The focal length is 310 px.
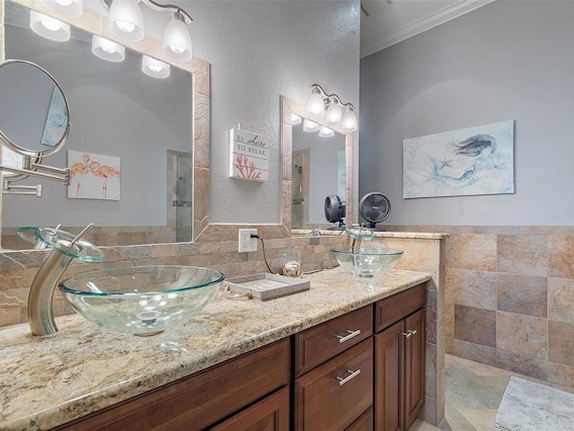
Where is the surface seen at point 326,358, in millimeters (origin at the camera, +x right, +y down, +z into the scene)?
(143, 512, 1109)

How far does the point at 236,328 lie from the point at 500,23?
323cm

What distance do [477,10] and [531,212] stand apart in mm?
1812

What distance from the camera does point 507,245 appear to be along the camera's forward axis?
2.54 m

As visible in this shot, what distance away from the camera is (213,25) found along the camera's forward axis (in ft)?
4.93

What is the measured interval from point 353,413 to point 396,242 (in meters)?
1.12

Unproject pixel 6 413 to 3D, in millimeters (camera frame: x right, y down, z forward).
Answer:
(-463, 326, 509)

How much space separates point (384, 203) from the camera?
2.24 m

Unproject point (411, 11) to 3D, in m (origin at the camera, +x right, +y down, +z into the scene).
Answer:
(1.14, -1.87, 2.84)

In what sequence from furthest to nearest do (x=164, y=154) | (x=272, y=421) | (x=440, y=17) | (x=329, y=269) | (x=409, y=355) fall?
(x=440, y=17) > (x=329, y=269) > (x=409, y=355) > (x=164, y=154) > (x=272, y=421)

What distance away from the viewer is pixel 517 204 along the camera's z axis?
2495mm

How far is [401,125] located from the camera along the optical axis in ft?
10.4

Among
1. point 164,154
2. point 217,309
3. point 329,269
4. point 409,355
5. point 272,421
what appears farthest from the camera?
point 329,269

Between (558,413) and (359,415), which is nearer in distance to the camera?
(359,415)

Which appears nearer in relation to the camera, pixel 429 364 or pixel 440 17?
pixel 429 364

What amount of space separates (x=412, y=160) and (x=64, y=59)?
111 inches

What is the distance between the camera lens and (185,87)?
4.55 feet

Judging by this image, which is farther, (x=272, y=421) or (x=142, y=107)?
(x=142, y=107)

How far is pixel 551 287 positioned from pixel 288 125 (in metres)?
2.33

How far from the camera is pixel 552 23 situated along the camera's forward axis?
93.4 inches

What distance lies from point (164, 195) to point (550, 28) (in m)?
3.07

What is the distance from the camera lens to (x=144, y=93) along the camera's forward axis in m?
1.29

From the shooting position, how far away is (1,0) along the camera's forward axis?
3.13 feet
